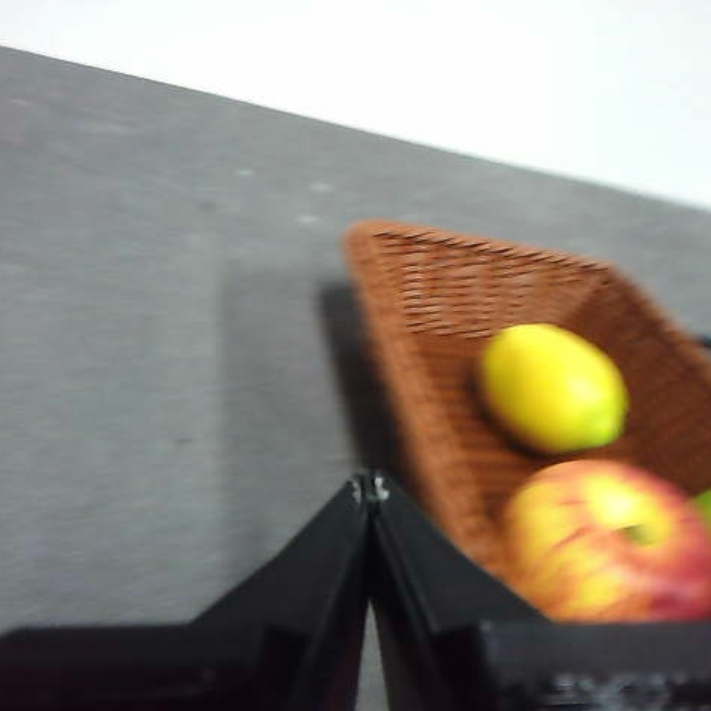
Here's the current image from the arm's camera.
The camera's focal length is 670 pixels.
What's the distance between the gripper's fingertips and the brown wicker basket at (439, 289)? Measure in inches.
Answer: 11.2 inches
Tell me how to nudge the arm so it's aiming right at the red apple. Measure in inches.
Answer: right 2.9 inches; down 2.2 inches
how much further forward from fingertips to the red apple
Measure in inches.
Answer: 2.4 inches
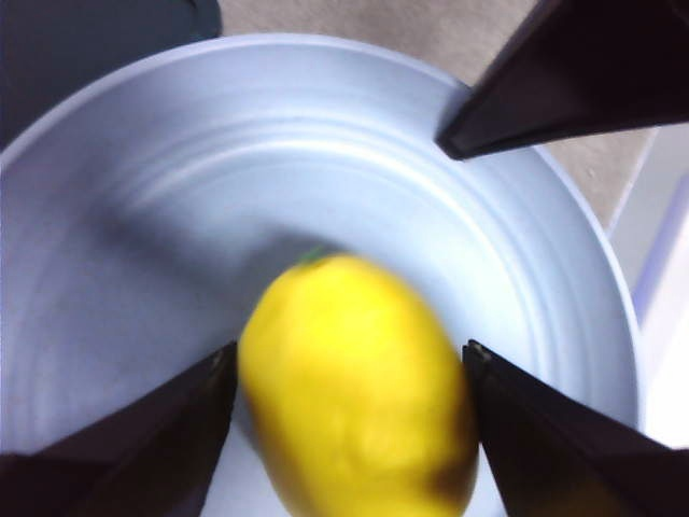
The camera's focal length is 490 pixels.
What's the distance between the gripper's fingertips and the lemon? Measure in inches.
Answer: 1.0 inches
